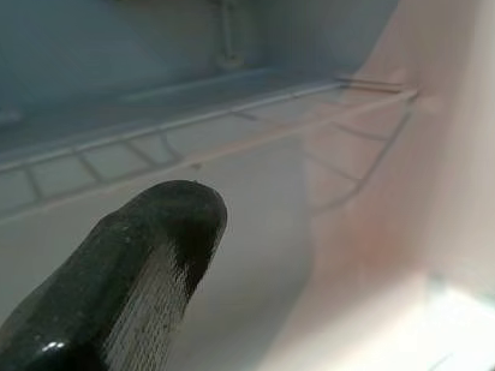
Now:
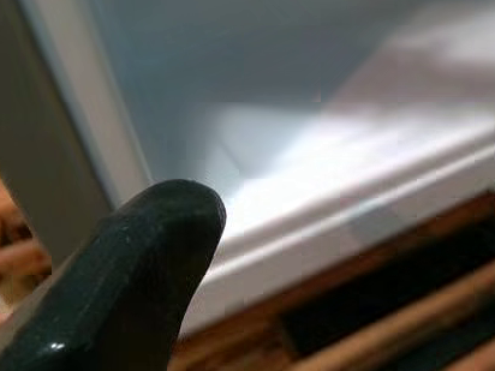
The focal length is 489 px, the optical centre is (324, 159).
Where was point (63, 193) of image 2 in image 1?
out of view
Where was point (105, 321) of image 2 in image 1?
on the gripper
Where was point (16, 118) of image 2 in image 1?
out of view
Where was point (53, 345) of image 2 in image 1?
on the gripper
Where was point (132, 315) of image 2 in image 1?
on the gripper
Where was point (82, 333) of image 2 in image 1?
on the gripper
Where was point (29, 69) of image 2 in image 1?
out of view
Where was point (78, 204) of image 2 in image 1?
out of view
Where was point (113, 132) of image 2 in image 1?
out of view
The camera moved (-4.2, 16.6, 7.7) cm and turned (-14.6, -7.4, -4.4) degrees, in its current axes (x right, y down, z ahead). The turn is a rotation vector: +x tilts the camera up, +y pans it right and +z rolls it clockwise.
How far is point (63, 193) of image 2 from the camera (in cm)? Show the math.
In image 1: out of view, so can't triangulate
Depth ≈ 14.9 cm
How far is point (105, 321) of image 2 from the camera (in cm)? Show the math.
In image 1: it moves with the camera, so can't triangulate
Depth ≈ 6.0 cm
